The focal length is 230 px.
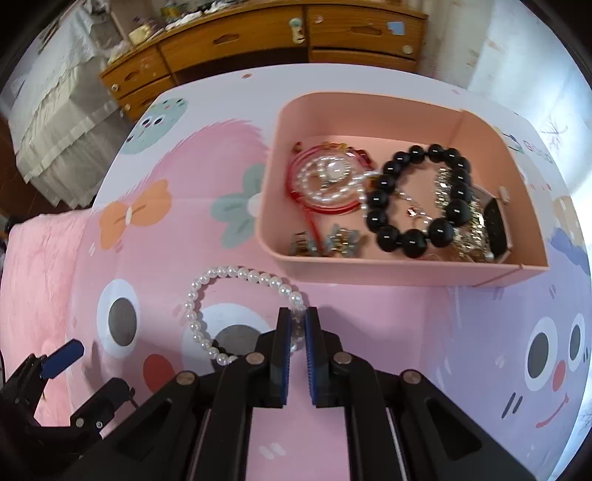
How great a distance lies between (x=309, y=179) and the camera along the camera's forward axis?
0.150 meters

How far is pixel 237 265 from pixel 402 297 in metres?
0.106

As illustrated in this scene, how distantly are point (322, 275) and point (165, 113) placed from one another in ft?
0.999

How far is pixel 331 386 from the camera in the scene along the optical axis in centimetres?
7.0

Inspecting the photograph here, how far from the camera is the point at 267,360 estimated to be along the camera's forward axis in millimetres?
79

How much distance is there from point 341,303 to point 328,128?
0.444ft

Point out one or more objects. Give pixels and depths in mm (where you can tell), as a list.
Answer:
- pink box (407, 273): 99 mm
- white pearl bracelet (222, 292)
- black bead bracelet (418, 196)

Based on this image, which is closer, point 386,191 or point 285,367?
point 285,367

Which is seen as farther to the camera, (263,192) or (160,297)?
(160,297)

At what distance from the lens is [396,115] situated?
0.455 ft

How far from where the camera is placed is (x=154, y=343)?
133 millimetres

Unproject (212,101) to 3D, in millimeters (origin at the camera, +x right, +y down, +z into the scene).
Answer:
(-104, -187, 217)

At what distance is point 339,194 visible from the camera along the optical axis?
142 mm

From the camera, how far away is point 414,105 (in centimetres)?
12.5

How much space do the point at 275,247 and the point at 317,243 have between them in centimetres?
3.4

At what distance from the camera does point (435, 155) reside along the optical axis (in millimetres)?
131

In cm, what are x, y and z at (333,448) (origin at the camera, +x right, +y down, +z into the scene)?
(2.3, 11.9, 10.0)

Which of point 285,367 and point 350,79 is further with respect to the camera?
point 350,79
